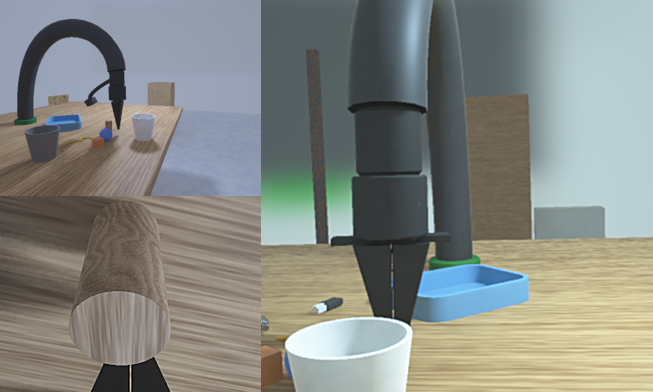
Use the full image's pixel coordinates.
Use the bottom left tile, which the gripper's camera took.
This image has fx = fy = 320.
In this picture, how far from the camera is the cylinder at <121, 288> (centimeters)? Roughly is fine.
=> approximately 7 cm
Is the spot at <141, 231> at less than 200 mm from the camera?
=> yes
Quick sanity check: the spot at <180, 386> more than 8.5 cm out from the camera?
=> yes
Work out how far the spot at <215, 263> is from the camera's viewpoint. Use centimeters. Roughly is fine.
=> approximately 13 cm
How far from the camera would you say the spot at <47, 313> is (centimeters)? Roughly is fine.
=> approximately 15 cm
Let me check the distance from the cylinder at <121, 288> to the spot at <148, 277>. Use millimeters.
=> approximately 10 mm
